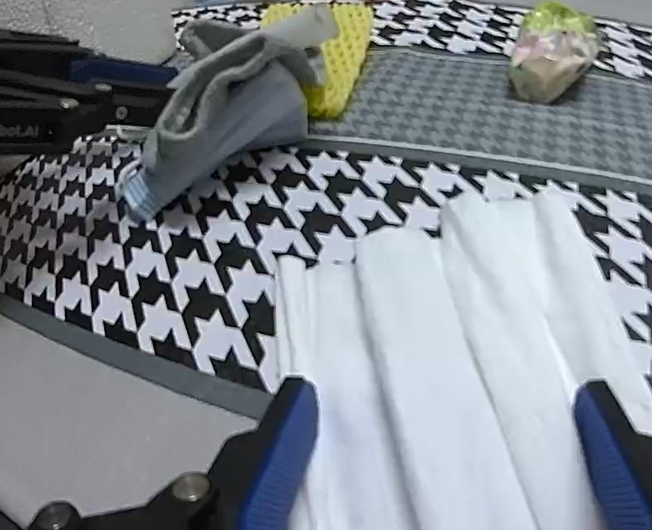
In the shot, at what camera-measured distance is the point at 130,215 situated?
211 millimetres

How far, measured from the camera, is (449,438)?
111mm

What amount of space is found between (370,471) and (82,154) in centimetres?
24.5

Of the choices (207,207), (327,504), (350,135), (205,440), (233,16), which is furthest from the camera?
(233,16)

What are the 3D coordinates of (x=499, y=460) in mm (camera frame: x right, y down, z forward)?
(38, 45, 104)

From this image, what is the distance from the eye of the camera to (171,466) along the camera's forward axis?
0.126 metres

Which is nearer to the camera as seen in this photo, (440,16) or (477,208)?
(477,208)

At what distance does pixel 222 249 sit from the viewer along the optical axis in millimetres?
184

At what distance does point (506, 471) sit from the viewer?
10.2cm

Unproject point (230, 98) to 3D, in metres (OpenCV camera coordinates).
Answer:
(-0.039, -0.062, 0.184)

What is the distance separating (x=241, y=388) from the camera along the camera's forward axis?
0.461ft

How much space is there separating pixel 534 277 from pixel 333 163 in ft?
0.340

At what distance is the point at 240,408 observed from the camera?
0.135 meters

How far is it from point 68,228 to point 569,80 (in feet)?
0.827

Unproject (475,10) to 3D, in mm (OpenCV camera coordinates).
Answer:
(108, -201, 346)

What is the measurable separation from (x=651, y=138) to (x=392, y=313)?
0.530 feet

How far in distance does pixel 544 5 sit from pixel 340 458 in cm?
26.2

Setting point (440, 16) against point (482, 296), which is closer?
point (482, 296)

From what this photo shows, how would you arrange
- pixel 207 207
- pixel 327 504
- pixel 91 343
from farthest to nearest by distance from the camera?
1. pixel 207 207
2. pixel 91 343
3. pixel 327 504

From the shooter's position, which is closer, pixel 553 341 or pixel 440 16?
pixel 553 341

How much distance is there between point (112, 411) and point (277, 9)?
259 mm

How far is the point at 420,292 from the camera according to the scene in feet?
0.469

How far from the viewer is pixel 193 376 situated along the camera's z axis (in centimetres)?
14.6
